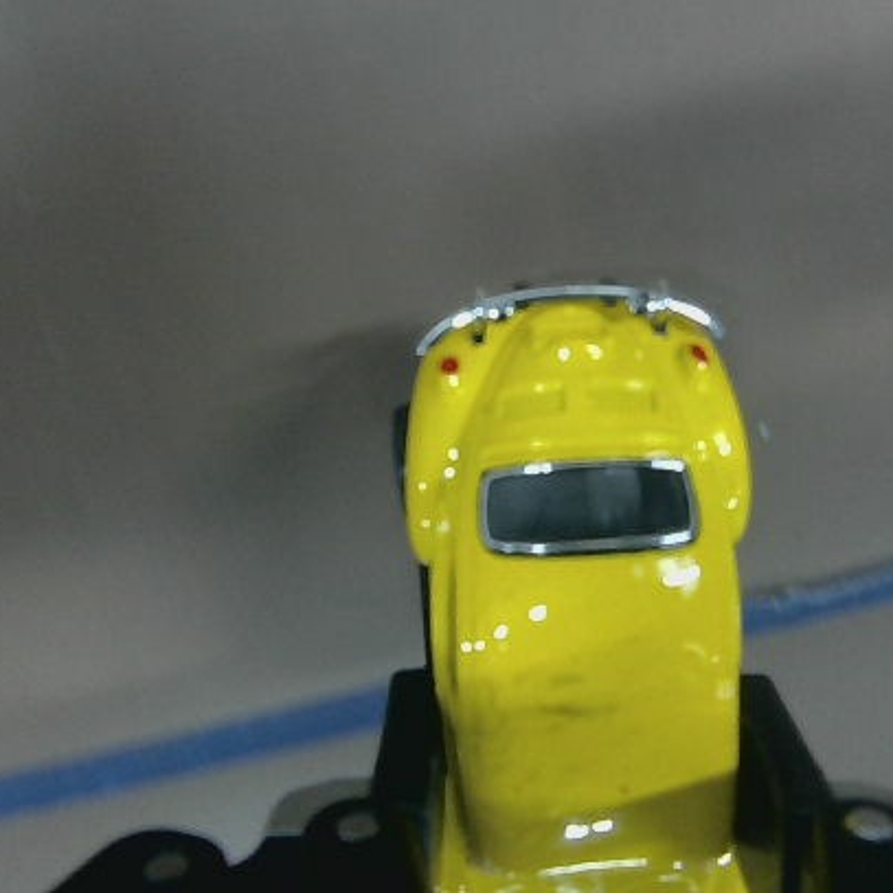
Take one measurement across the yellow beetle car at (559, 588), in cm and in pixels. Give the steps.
Physical span ≈ 4.0 cm
Opposite edges: (428, 588), (738, 588)
Apparent span = 738 − 428 = 310 px
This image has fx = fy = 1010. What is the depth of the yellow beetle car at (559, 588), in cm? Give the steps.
Depth = focal length × physical span / apparent span = 1010 × 4.0 / 310 = 13.0 cm
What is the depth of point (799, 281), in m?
0.178
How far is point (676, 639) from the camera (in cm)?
12.8
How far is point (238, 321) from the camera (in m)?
0.172
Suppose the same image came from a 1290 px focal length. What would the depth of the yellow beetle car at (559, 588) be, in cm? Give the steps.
Depth = focal length × physical span / apparent span = 1290 × 4.0 / 310 = 16.6 cm
